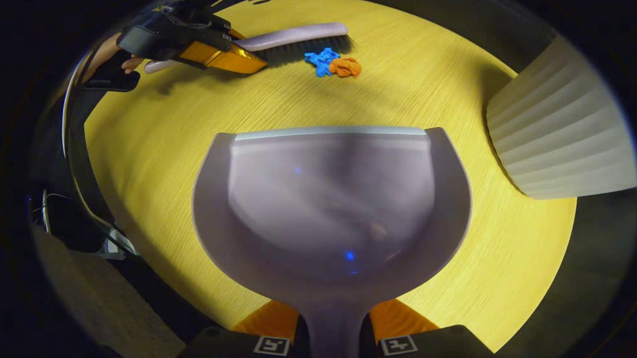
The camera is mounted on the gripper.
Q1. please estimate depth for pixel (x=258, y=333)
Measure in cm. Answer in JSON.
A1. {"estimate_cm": 7.1}

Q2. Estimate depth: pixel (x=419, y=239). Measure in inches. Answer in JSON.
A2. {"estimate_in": 5.9}

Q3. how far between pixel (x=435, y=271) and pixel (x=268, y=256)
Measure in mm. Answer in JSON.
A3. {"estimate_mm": 131}

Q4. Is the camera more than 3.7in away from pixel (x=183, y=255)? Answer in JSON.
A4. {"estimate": true}

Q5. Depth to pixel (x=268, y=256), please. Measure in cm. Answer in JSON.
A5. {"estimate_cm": 15.8}

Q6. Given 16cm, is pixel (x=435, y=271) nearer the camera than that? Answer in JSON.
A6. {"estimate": true}

